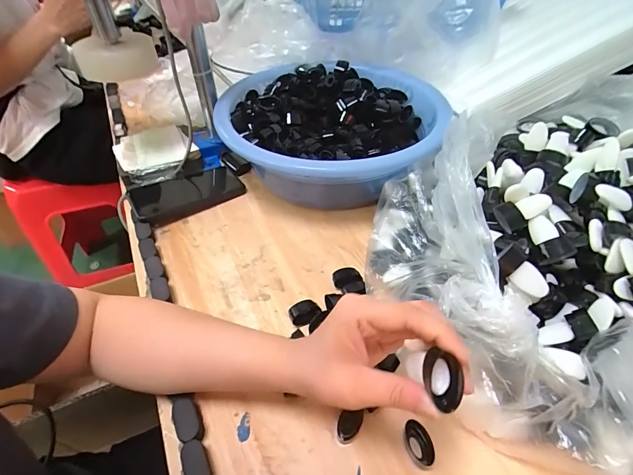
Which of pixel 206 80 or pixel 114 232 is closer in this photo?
pixel 206 80

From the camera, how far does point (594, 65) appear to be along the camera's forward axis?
1.760 feet

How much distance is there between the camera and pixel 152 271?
0.404 metres

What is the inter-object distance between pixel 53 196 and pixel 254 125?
2.258 ft

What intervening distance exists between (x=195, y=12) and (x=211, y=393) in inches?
16.98

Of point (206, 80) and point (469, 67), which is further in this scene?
point (469, 67)

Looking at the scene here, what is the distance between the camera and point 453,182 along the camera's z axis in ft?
1.179

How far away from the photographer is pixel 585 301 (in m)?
0.324

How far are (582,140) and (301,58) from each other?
19.28 inches

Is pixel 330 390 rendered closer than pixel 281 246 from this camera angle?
Yes

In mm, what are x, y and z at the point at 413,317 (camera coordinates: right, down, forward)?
(59, 48, 208)

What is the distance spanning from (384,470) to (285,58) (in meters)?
0.666

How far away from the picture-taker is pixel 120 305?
0.317m

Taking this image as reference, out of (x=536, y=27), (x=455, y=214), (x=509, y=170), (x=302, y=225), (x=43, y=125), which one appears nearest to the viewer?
(x=455, y=214)

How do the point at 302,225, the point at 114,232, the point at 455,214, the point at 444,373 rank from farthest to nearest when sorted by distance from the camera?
the point at 114,232 → the point at 302,225 → the point at 455,214 → the point at 444,373

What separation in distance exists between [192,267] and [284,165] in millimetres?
176

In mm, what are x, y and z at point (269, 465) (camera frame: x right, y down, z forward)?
(-39, 189, 285)

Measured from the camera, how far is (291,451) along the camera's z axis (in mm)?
293

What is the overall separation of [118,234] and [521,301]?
1.549 m

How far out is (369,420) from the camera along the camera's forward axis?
306 millimetres

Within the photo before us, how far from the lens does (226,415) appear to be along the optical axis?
312 mm

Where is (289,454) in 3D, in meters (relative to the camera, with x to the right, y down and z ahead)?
(-0.023, 0.184, 0.292)

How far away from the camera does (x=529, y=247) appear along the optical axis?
0.353m
